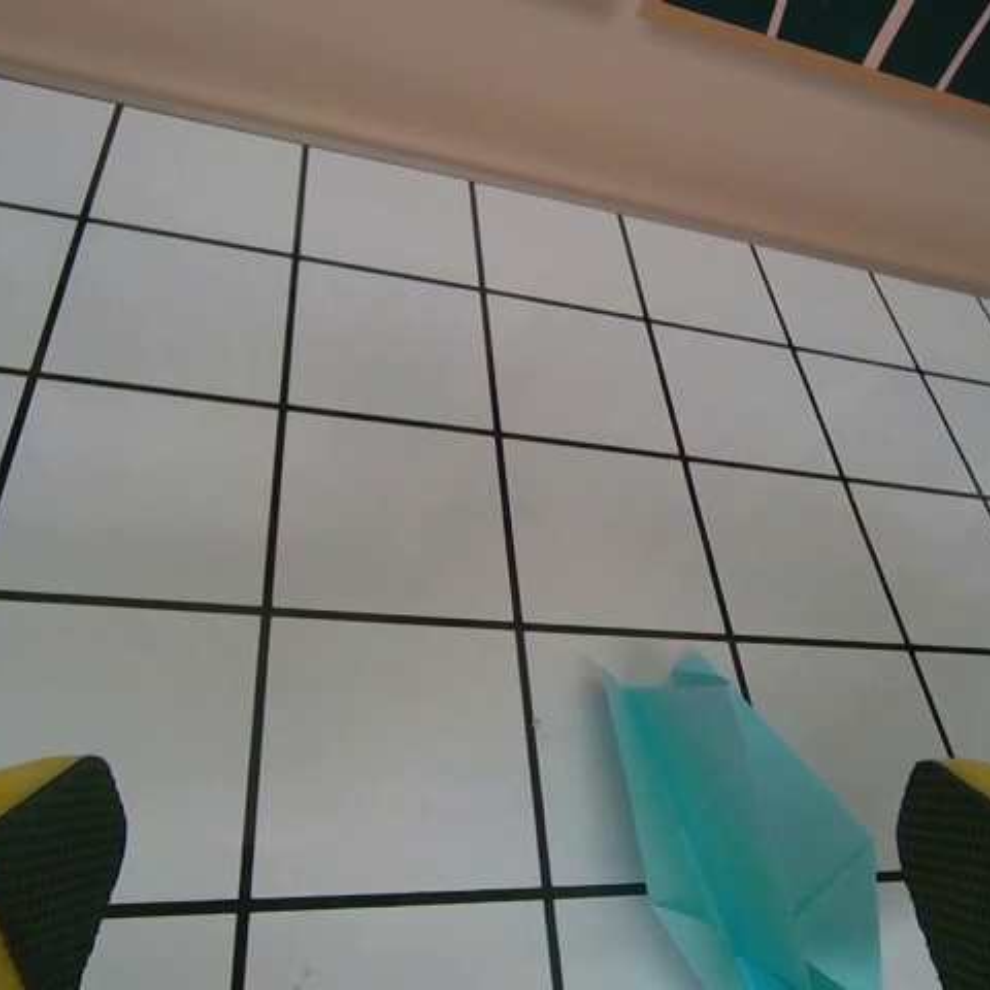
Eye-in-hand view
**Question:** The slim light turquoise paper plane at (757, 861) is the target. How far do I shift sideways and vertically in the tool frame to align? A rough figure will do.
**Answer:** right: 9cm; down: 17cm

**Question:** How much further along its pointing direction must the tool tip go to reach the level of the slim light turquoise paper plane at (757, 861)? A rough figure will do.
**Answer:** 13cm

